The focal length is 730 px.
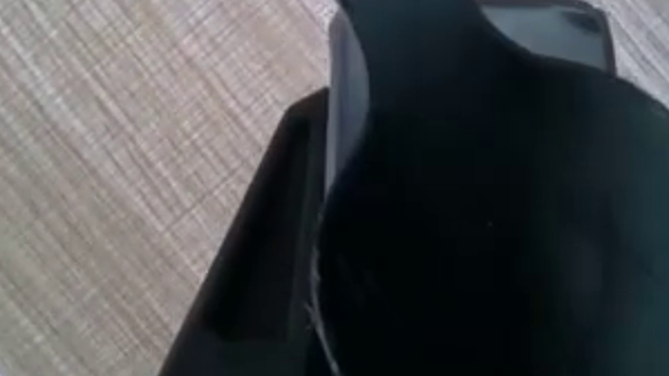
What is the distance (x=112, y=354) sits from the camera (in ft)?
0.647

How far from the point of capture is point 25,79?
0.196 metres

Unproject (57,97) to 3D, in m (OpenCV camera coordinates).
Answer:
(-0.073, -0.024, 0.195)

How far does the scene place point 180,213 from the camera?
0.636 ft

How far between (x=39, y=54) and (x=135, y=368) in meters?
0.086

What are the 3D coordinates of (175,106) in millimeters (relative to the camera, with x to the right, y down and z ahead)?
(-41, -22, 193)

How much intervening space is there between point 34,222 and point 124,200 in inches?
0.97

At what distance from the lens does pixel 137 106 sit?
0.194m

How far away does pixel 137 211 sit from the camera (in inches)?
7.67

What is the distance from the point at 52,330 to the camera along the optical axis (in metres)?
0.198

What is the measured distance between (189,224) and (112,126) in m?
0.033

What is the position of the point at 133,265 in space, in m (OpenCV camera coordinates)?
(-0.052, 0.020, 0.196)

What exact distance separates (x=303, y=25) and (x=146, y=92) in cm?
4.5

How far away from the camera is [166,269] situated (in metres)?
0.195

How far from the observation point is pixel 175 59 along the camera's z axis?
0.192 metres

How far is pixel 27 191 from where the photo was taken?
19.7 cm
